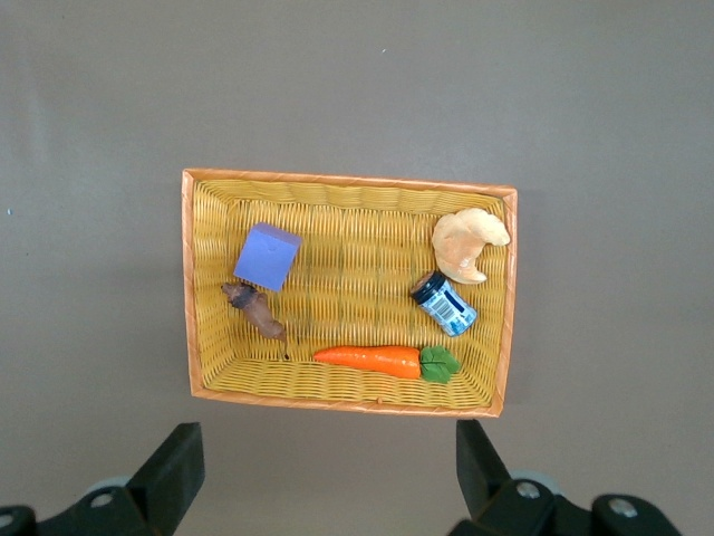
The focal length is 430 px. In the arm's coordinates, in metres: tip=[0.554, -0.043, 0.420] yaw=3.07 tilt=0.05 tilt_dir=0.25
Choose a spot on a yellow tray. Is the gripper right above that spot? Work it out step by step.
Yellow tray: pixel (357, 289)
Going straight down, the gripper lands at: (363, 273)
Offset right in the image ~ -0.008 m
Offset up in the image ~ -0.022 m
Image right, in the arm's axes = (cos(yaw), sin(yaw)) = (cos(3.07), sin(3.07)) = (-0.997, 0.072)
Image up, in the arm's axes = (-sin(yaw), cos(yaw)) = (-0.072, -0.997)
Move = offset right * image right + offset up * image up = -0.008 * (-0.997, 0.072) + (-0.022) * (-0.072, -0.997) = (0.010, 0.021) m
Target = tip + move = (0.554, -0.043) + (0.010, 0.021) = (0.564, -0.022) m
Distance to move = sqrt(0.010**2 + 0.021**2) = 0.023 m
Lined up (within 0.02 m)? 0.023 >= 0.02, so no
